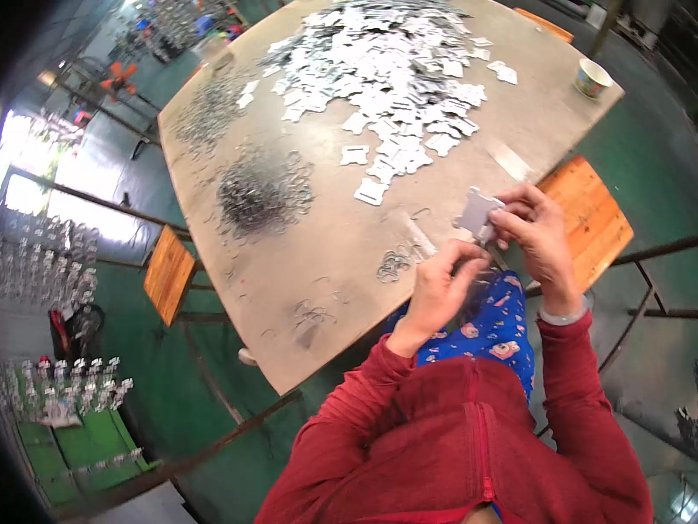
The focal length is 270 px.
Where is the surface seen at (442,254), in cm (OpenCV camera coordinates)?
(10.0, -0.8, 27.7)

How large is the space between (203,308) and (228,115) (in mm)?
1253

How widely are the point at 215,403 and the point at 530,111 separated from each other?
1892 mm

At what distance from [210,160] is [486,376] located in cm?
81.1

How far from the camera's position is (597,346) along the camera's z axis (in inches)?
32.99

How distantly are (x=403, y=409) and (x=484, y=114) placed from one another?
572 millimetres

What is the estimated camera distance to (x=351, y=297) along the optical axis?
46.8 centimetres

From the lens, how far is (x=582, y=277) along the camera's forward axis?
1.531 feet

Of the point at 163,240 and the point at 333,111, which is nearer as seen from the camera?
the point at 333,111

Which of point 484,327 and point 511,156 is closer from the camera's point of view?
point 511,156

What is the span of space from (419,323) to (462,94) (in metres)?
0.48

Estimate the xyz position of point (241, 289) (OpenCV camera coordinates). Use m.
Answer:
(-0.230, 0.058, 0.538)

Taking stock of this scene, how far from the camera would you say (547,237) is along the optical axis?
0.687 feet

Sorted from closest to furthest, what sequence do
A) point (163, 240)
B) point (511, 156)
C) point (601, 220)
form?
point (511, 156)
point (601, 220)
point (163, 240)

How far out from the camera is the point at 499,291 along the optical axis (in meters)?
0.61

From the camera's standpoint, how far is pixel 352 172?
0.50 meters

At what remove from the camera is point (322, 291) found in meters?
0.49

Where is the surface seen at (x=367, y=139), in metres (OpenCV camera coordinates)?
(0.033, -0.248, 0.503)

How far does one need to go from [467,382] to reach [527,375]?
19.6 centimetres

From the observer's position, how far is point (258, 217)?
1.711 ft

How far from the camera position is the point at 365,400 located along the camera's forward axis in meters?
0.31

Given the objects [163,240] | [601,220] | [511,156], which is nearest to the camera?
[511,156]

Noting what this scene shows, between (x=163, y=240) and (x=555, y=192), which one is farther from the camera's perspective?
(x=163, y=240)
